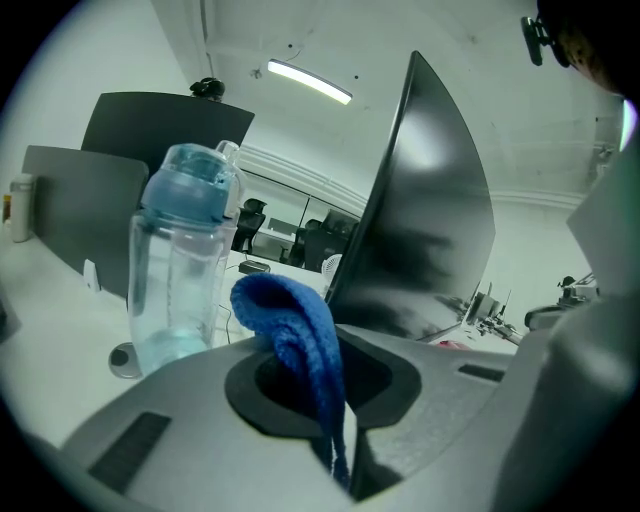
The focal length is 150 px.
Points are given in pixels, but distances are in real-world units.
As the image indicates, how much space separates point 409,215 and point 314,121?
3.453 meters

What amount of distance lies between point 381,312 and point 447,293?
0.515 feet

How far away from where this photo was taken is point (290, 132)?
2.447m

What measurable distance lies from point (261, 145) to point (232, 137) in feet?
9.190

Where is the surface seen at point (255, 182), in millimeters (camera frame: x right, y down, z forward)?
(-1351, -1520, 2905)

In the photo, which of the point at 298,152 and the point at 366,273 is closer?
the point at 366,273

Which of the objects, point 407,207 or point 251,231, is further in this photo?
point 251,231

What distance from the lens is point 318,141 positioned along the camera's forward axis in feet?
8.707

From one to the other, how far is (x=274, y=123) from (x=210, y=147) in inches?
121.61

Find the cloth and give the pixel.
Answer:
(291,315)

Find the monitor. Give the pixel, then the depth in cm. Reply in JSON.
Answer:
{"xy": [430, 221], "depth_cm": 12.1}

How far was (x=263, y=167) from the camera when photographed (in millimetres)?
2742

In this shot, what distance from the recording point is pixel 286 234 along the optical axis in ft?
10.053

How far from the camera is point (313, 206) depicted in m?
3.446

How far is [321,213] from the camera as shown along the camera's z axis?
354.8 cm

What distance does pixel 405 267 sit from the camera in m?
0.124

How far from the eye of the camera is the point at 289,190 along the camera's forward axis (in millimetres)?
3178

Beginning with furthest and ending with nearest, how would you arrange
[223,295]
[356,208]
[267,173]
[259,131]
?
[356,208] > [267,173] > [259,131] > [223,295]

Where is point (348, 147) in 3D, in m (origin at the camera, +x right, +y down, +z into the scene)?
(0.640, -2.315, 2.859)
